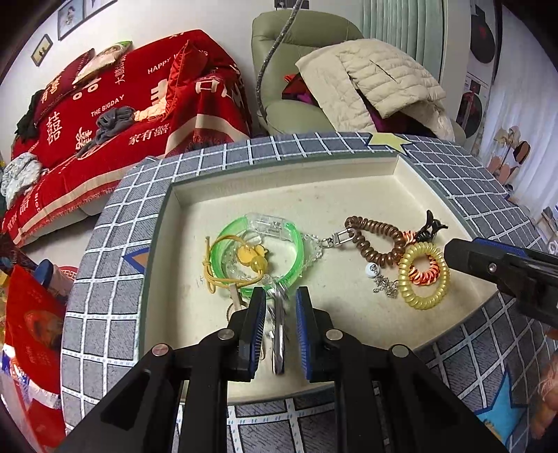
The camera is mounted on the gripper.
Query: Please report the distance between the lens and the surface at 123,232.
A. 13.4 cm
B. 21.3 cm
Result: B
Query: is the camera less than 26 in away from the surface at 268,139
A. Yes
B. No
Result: A
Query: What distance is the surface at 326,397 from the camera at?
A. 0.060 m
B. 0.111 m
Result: B
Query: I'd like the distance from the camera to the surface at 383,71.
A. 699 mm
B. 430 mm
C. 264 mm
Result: B
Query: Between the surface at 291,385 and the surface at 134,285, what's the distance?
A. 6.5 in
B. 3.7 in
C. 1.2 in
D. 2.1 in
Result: A
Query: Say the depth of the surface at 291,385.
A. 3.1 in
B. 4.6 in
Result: B
